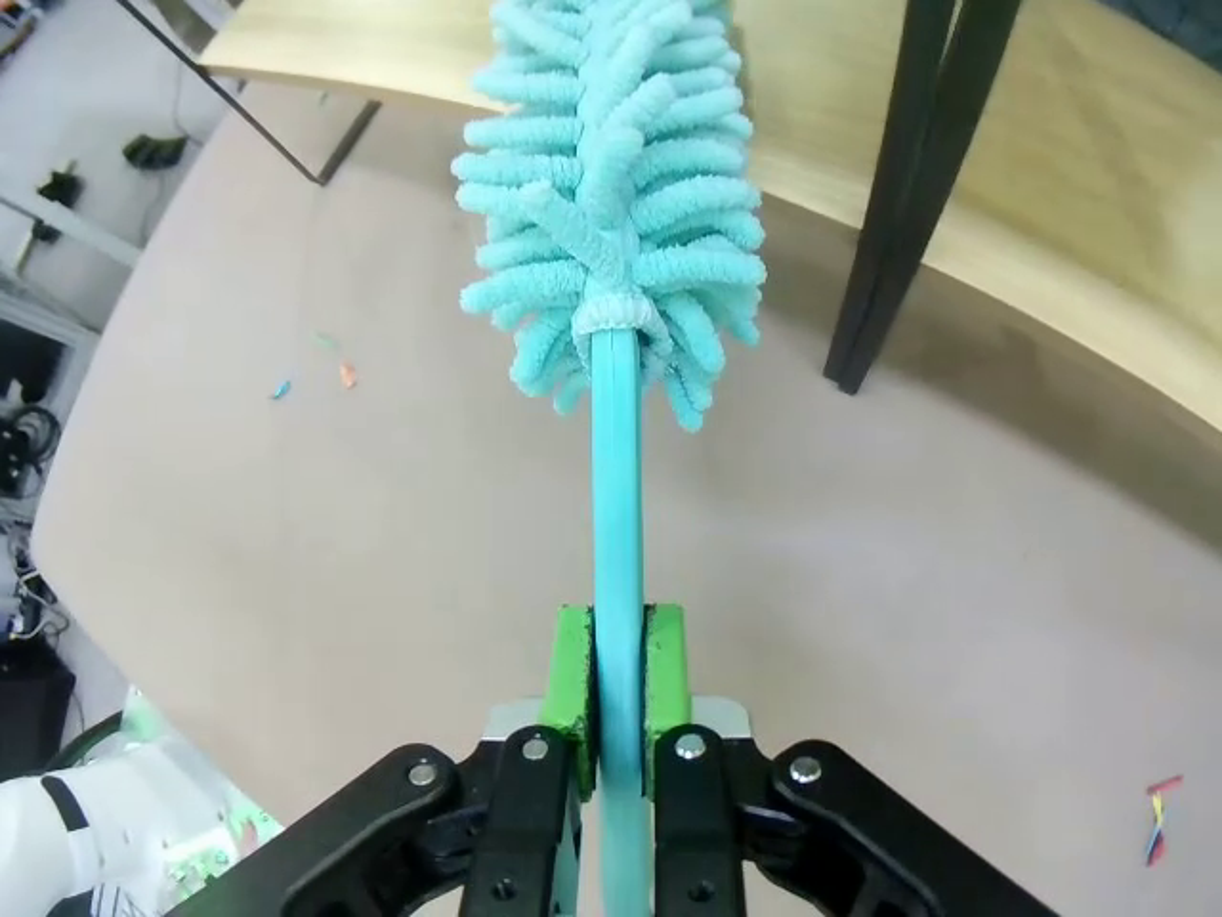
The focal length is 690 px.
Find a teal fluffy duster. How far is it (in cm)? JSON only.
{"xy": [608, 186], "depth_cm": 12.8}
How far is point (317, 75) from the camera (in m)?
0.294
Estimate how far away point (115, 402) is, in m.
0.496
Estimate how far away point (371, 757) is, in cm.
39.8
